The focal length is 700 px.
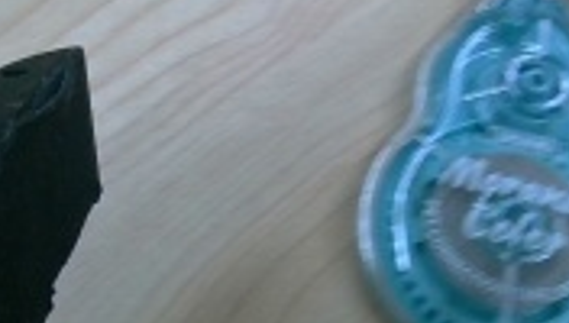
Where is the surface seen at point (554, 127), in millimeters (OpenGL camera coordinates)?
(52, 7, -133)

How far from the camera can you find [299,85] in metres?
0.148

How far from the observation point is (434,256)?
0.125m

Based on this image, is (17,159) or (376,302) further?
(376,302)

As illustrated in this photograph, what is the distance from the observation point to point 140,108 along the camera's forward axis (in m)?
0.146

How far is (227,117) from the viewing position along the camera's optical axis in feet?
0.475

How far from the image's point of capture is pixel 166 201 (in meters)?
0.138

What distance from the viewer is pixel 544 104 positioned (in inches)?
5.30

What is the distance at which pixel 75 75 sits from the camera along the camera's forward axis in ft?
0.303

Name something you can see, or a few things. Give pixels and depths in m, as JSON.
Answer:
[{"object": "teal tape dispenser", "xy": [509, 218], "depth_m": 0.125}]

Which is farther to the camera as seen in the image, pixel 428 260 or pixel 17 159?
pixel 428 260

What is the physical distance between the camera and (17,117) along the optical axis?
78mm

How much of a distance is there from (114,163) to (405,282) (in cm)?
6.1

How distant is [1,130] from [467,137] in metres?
0.086

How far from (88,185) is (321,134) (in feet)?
0.193

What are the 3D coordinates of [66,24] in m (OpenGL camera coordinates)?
(-0.048, 0.030, -0.153)

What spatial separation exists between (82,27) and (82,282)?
0.056 meters

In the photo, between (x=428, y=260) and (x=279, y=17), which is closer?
(x=428, y=260)
